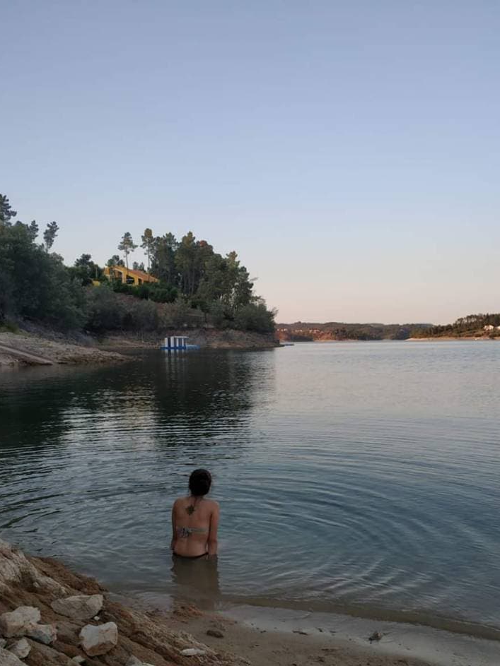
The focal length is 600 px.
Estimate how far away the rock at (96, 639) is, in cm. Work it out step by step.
Endpoints: (79, 639), (118, 639)
Real size ~ 35.6 cm
Size in the image = 118 - 79 = 39 px
Depth = focal length * real size / size in the image = 600 * 35.6 / 39 = 547.7 cm
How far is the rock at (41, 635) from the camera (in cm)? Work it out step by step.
Endpoints: (26, 634), (56, 634)
Real size ~ 26.4 cm
Size in the image = 56 - 26 = 30 px
Depth = focal length * real size / size in the image = 600 * 26.4 / 30 = 528.0 cm
